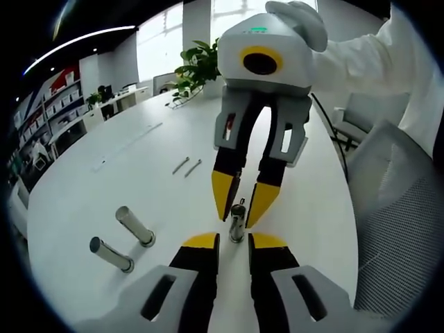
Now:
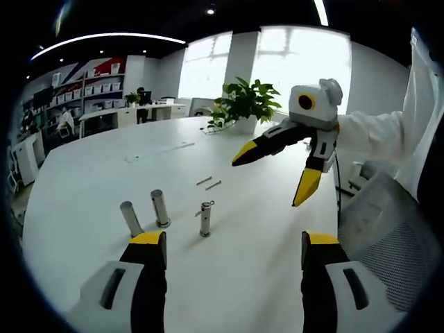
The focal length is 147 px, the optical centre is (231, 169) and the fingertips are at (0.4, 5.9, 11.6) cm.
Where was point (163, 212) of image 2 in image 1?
[140, 229]
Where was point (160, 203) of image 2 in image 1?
[131, 221]
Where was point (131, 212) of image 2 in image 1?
[103, 247]
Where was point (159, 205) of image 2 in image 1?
[130, 223]
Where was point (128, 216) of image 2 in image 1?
[103, 255]
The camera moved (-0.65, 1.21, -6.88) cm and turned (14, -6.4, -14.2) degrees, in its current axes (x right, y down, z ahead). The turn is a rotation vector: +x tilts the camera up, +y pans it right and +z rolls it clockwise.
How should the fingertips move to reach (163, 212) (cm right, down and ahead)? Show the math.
Same point in image 1: (140, 229)
Lens distortion: noticeable, but triangulation still works here
Corrected for the turn = (140, 229) rotated by (-14, 6.4, 14.2) degrees = (136, 245)
Parallax in y = 245 - 212 = 33 px
Pixels from centre = 245 - 169 = 76 px
Depth = (focal length * move down - pixels from centre * move ahead) / parallax = (147 * 1.21 - 76 * (-6.88)) / 33 = (177.87 - (-522.88)) / 33 = 700.75 / 33 = 21.2 cm
Right of the camera ~ -11.0 cm
Down from the camera ~ 7.0 cm
From the fingertips = (right, down, depth) - fingertips = (-11.0, 7.0, 21.2) - (0.4, 5.9, 11.6) = (-11.4, 1.1, 9.6) cm
Between the fingers? no
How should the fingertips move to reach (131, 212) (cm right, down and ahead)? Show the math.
Same point in image 1: (103, 247)
Lens distortion: too large to triangulate
Estimated depth ~ 15.7 cm
Right of the camera ~ -13.4 cm
Down from the camera ~ 5.8 cm
From the fingertips = (right, down, depth) - fingertips = (-13.4, 5.8, 15.7) - (0.4, 5.9, 11.6) = (-13.8, -0.1, 4.1) cm
Between the fingers? no
